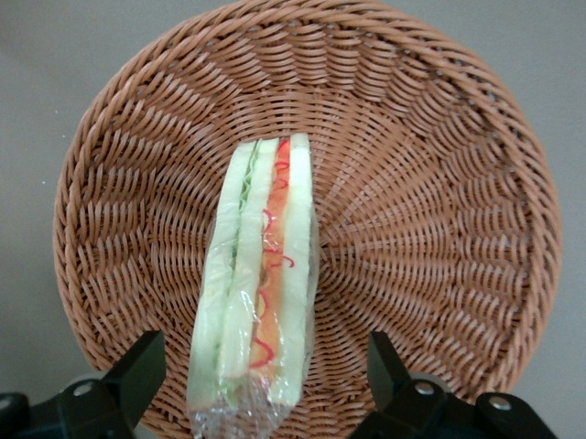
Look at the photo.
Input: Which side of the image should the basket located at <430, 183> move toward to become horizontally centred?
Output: left
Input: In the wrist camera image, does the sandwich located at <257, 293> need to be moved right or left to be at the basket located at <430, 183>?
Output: right
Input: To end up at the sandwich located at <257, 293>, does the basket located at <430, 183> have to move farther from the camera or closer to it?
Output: closer
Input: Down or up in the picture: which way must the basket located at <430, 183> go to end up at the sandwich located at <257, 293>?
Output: down
